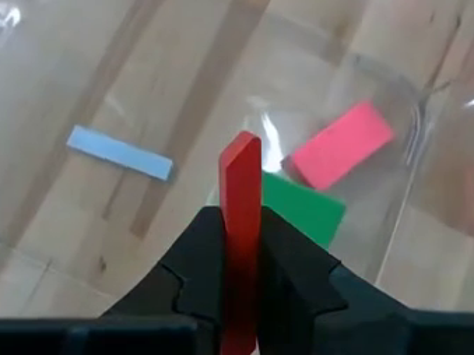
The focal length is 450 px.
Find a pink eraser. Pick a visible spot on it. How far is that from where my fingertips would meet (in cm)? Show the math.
Where the fingertips would meet: pixel (239, 231), depth ≈ 11.0 cm
Pink eraser: pixel (357, 134), depth ≈ 19.8 cm
Ahead = object depth - fingertip depth = 19.8 - 11.0 = 8.8 cm
Right of the fingertips ≈ 6.0 cm
Down from the fingertips ≈ -2.7 cm
Distance = √(ahead² + right² + down²) = √(8.8² + 6.0² + (-2.7)²) = 11.0 cm
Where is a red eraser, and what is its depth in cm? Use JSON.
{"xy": [239, 306], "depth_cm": 8.6}
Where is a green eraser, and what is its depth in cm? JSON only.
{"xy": [304, 206], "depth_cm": 18.0}
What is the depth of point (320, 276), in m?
0.071
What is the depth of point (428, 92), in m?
0.211
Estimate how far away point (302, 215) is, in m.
0.180
